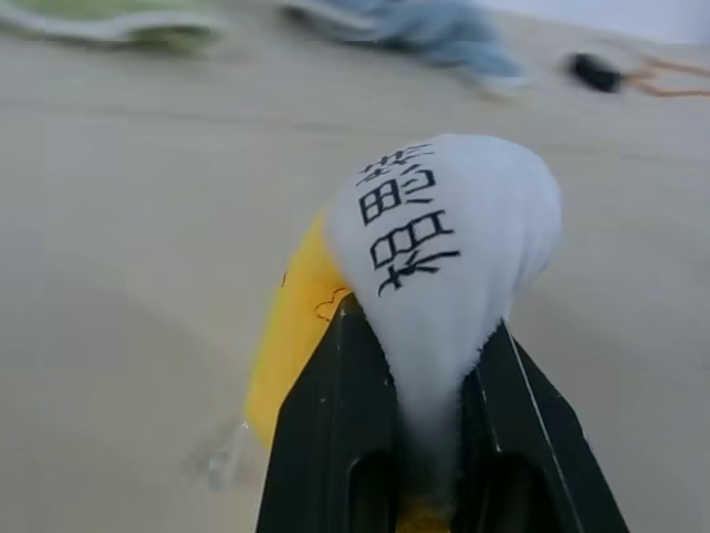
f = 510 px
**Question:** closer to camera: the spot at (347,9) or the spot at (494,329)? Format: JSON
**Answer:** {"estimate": "spot at (494,329)"}

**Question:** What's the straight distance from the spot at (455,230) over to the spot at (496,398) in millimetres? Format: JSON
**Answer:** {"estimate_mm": 24}

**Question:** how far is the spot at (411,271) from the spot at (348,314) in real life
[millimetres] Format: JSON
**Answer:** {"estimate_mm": 11}

